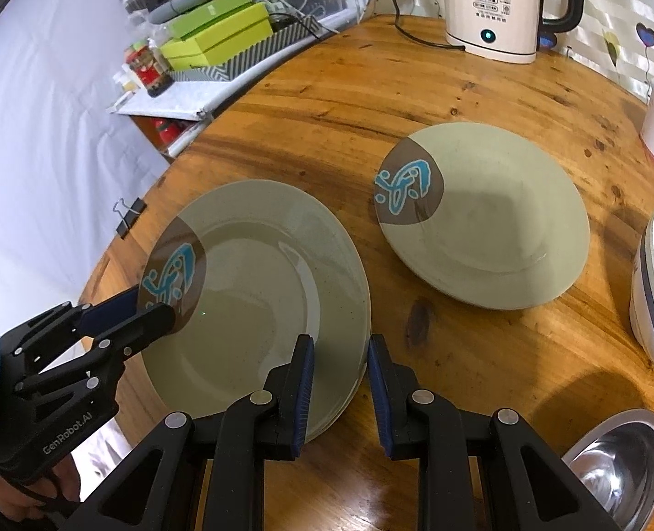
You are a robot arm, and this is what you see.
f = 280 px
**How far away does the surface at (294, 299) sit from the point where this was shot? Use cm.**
13.9

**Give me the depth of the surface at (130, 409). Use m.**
0.170

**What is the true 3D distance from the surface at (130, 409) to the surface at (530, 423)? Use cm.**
28.5

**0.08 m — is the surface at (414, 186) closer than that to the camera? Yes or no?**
No

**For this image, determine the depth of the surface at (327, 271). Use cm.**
13.1

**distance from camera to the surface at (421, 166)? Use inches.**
7.0

